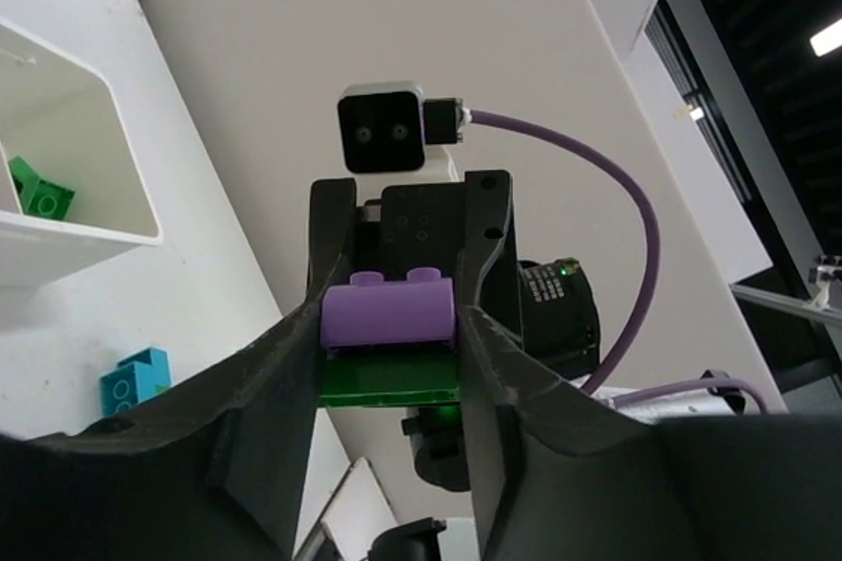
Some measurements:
Moving the small green lego at (44, 199) over to the purple lego at (372, 310) requires a horizontal shift in the frame to the right.
Vertical direction of the purple lego at (372, 310) from the small green lego at (44, 199) in the frame: down
Distance to the camera of the purple lego at (372, 310), compared with the small green lego at (44, 199): closer.
